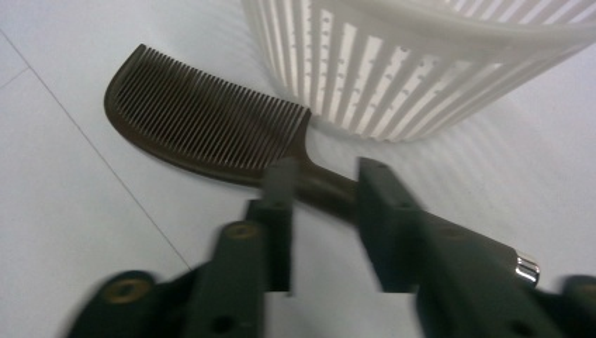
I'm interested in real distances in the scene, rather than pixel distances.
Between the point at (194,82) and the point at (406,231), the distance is 13cm.
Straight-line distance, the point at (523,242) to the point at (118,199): 20cm.
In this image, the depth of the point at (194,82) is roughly 16cm.
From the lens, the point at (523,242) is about 14cm away.
